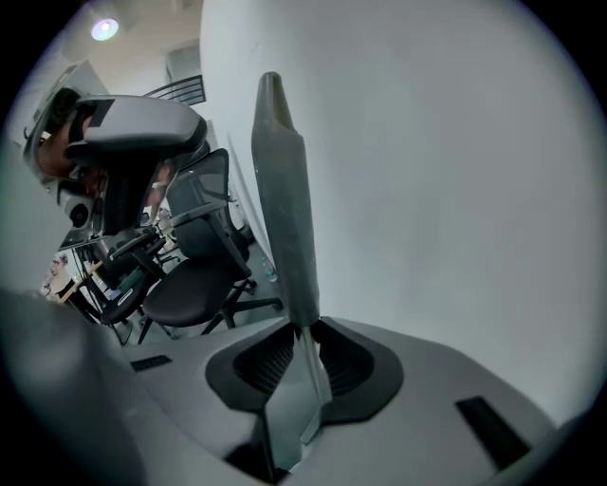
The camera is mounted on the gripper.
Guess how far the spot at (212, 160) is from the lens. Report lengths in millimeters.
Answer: 687
